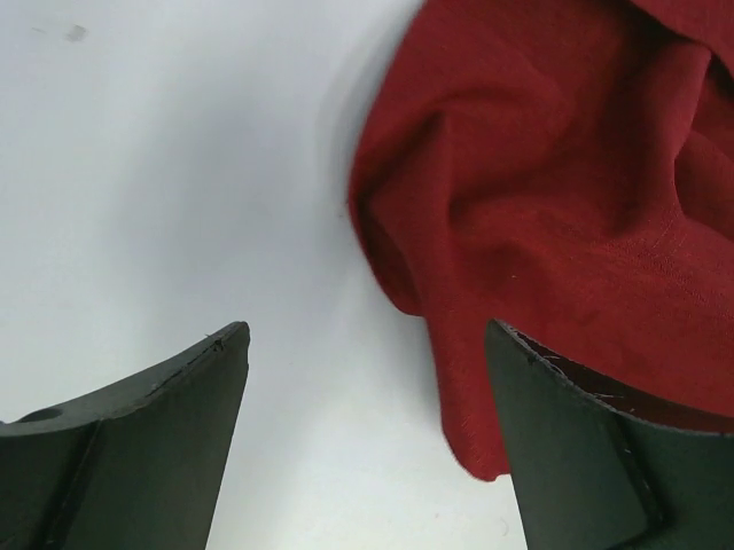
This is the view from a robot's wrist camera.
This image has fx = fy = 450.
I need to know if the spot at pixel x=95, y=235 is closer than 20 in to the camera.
Yes.
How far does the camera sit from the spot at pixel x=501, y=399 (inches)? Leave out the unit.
5.1
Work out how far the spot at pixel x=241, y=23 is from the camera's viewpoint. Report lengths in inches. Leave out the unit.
8.4
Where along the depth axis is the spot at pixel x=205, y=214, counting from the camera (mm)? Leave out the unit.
212
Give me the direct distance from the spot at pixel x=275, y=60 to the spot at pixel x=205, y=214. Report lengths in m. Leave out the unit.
0.083
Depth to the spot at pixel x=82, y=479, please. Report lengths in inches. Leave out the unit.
2.5
